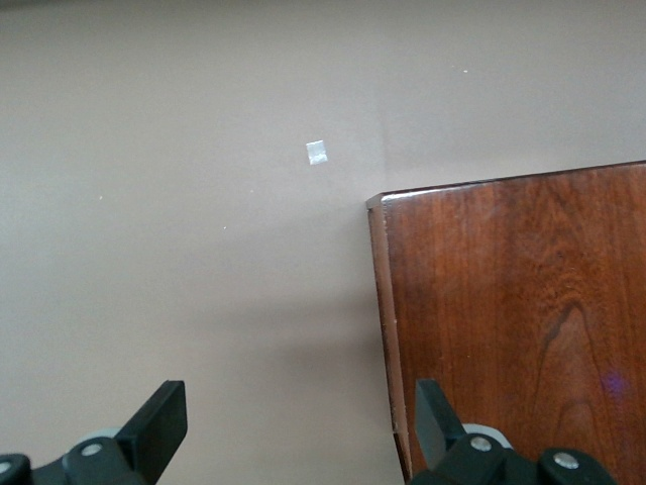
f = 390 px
The depth at the spot at pixel 436,248 is 33.7 cm.
The depth at the spot at pixel 54,313 is 56.9 cm.
The depth at the spot at pixel 552,54 is 52.3 cm.
The depth at the spot at pixel 603,177 is 33.0 cm.
The depth at the spot at pixel 482,75 is 52.7 cm.
The depth at the spot at pixel 40,392 is 57.8 cm.
The spot at pixel 95,237 sits 55.9 cm from the camera.
The spot at pixel 54,313 and the spot at pixel 95,237 are 13.0 cm apart.
